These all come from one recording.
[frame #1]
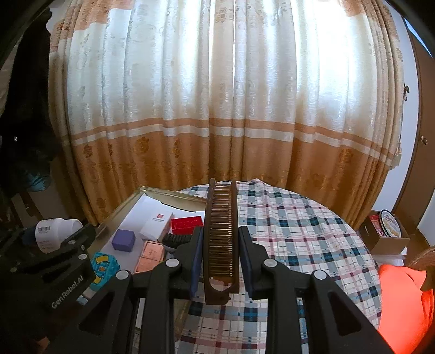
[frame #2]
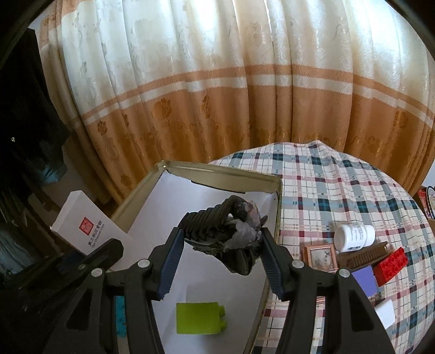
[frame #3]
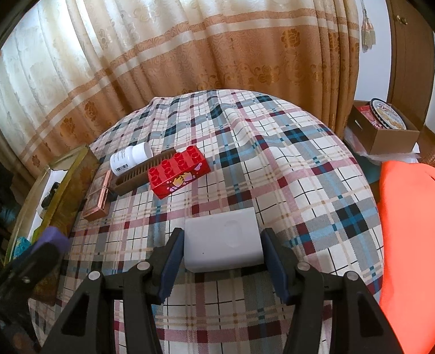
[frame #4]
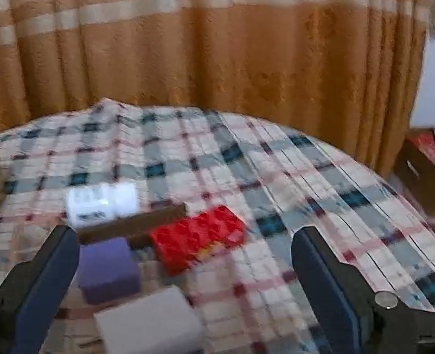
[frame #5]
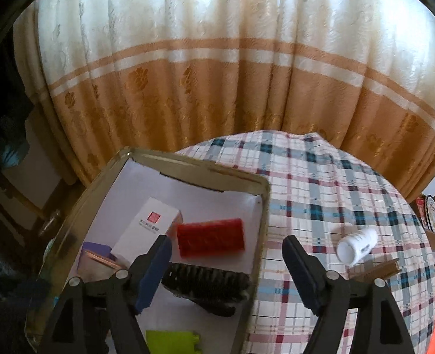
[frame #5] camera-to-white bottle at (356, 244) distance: 0.143 m
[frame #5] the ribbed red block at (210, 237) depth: 0.159 m
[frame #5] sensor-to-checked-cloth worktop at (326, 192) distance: 0.232 m
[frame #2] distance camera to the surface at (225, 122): 0.559 m
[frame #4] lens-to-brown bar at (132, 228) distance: 0.238 m
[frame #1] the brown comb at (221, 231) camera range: 0.110 m
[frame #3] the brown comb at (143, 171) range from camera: 0.197 m
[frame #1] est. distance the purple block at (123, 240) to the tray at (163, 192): 0.152 m
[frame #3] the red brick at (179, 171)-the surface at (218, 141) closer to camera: the red brick at (179, 171)
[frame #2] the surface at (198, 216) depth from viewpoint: 0.109 m
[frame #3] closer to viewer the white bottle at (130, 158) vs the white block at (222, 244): the white block
